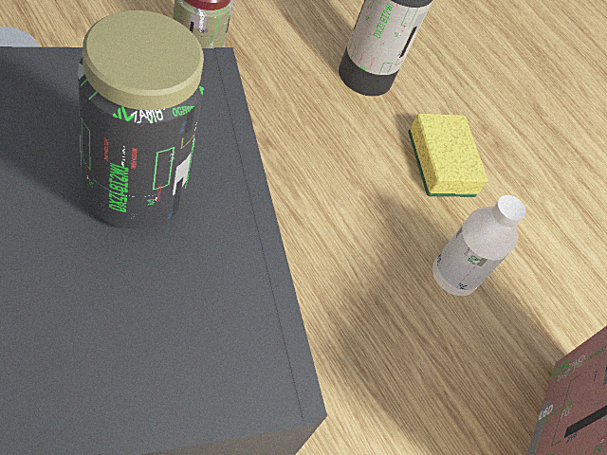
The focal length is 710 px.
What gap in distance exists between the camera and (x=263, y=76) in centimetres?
91.5

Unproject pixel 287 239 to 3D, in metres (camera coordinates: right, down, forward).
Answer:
(-0.017, 0.013, 0.788)

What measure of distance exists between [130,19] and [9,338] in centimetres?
19.2

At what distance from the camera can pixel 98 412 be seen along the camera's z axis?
1.293 feet

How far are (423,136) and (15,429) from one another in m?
0.624

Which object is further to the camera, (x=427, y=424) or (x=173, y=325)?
(x=427, y=424)

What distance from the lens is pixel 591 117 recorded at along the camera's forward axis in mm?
1029

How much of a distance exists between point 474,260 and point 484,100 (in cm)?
33.7

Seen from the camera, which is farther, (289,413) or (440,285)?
(440,285)

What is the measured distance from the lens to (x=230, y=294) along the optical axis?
453mm

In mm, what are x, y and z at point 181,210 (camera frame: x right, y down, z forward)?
(-82, -11, 479)

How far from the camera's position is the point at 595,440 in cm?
59.2

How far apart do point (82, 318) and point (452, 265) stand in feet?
1.496

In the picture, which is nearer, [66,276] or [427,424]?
[66,276]

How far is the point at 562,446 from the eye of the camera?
0.644m

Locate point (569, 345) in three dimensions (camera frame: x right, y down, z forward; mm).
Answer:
(300, 133, 801)

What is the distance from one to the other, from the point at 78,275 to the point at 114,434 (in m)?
0.102

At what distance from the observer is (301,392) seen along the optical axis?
428 mm

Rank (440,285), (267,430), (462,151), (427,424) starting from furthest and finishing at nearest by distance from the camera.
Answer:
(462,151), (440,285), (427,424), (267,430)

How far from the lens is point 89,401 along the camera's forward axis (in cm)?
39.6

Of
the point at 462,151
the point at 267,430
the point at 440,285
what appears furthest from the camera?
the point at 462,151

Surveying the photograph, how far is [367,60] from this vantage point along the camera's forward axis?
894mm

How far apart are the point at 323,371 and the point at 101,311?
333 mm
